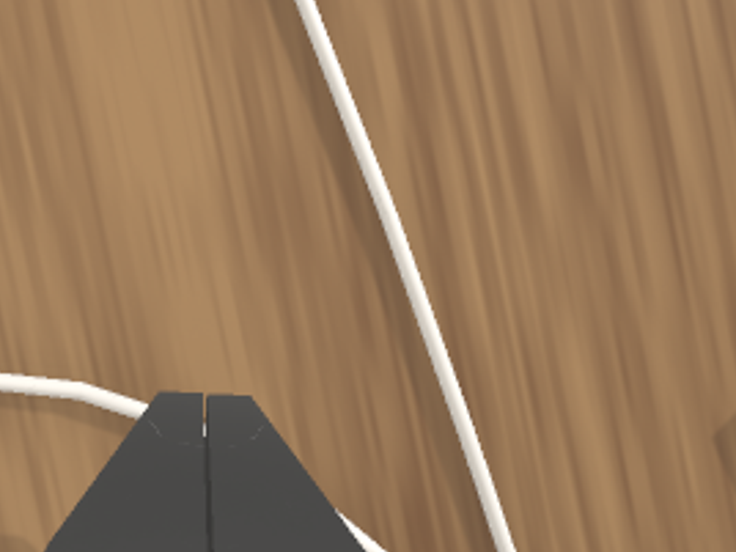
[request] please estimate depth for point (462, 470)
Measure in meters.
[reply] 0.201 meters.
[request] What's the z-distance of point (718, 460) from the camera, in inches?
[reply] Looks like 8.4 inches.
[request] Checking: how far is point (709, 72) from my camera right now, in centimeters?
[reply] 20.2 centimeters from the camera.
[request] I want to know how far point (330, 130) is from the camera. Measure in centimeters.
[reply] I'd estimate 18.5 centimeters.
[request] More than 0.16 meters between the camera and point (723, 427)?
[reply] Yes
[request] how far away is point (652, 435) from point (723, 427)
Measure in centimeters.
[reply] Roughly 1.6 centimeters in a straight line.
